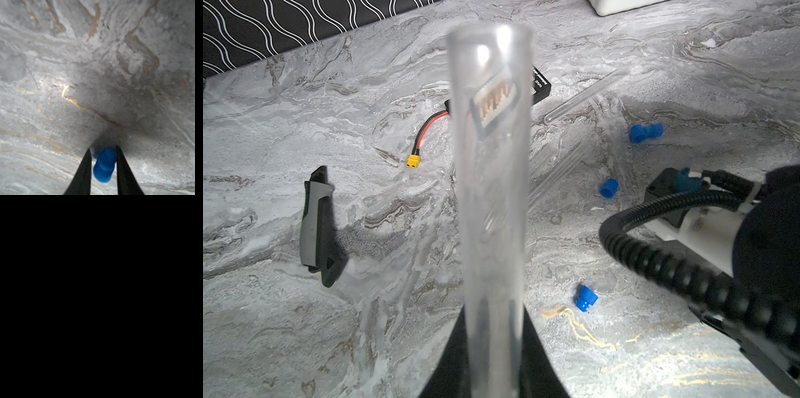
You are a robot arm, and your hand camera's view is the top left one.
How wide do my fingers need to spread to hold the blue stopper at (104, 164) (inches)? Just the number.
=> 0.6
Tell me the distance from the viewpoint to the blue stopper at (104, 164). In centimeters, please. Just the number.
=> 8.4
